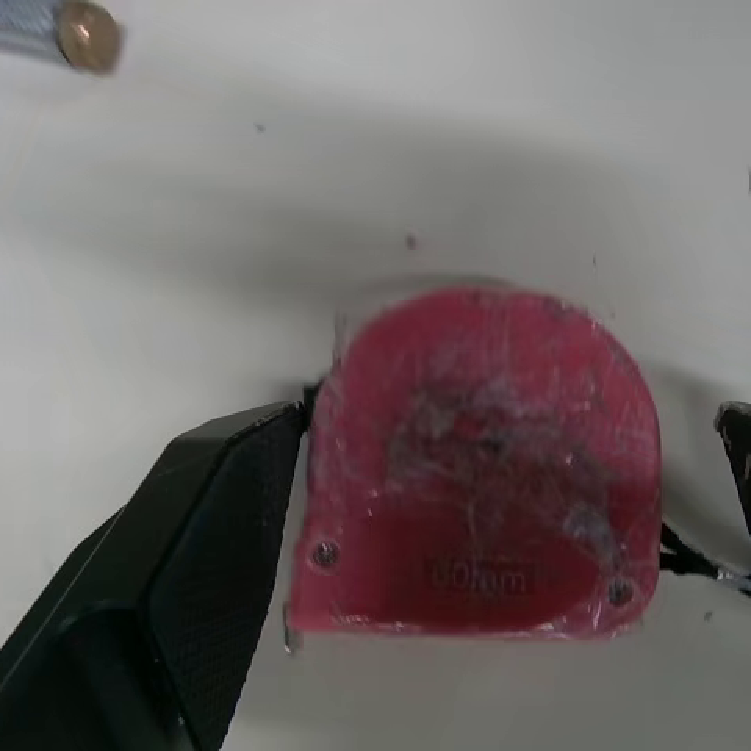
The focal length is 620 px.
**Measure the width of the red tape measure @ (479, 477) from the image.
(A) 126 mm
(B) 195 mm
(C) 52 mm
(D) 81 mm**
C

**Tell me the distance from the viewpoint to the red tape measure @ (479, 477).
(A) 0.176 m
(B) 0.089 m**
B

